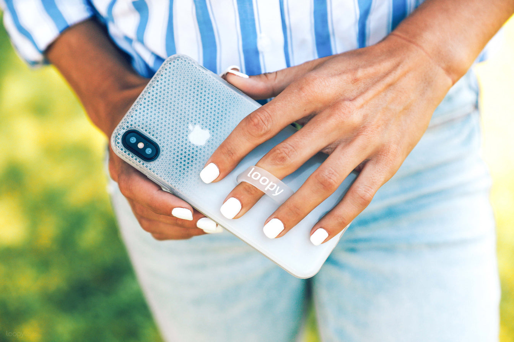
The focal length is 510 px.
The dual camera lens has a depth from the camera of 30.0 cm.
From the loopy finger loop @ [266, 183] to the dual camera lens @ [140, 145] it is 7.9 cm.
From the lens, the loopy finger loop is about 28.5 cm away.
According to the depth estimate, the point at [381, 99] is 29.0 cm from the camera.
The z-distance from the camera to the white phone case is 30.5 cm.
